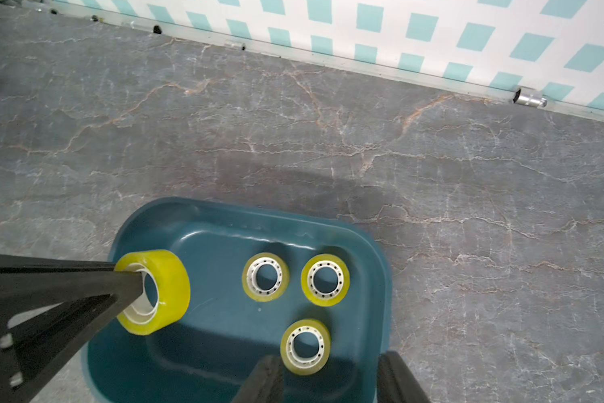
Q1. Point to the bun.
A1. not in the image

